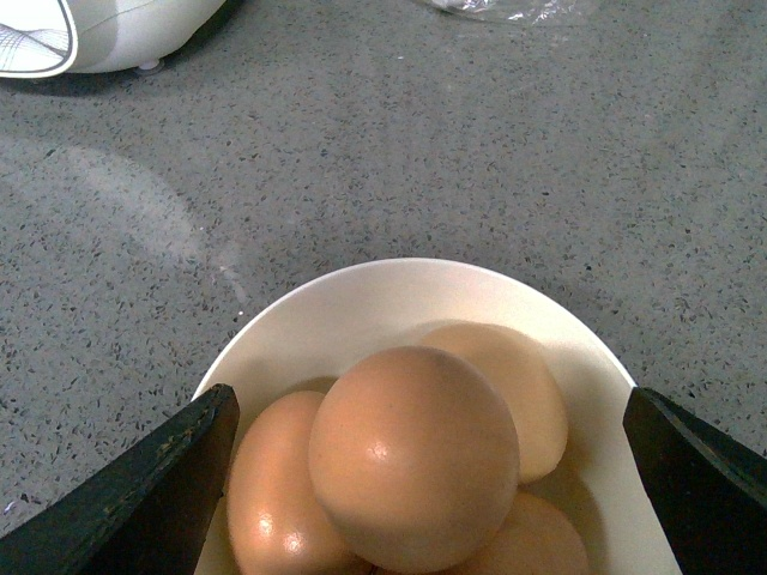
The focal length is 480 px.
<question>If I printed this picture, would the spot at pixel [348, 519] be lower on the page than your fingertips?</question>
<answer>Yes.</answer>
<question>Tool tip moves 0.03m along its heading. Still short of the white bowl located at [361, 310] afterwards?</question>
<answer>yes</answer>
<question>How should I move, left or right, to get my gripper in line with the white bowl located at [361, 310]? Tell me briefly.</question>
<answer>The white bowl located at [361, 310] is positioned to the gripper's left.</answer>
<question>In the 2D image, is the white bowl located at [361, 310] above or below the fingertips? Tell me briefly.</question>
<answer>The white bowl located at [361, 310] appears above the fingertips in the 2D image.</answer>
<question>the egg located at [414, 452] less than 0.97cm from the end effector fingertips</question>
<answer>no</answer>
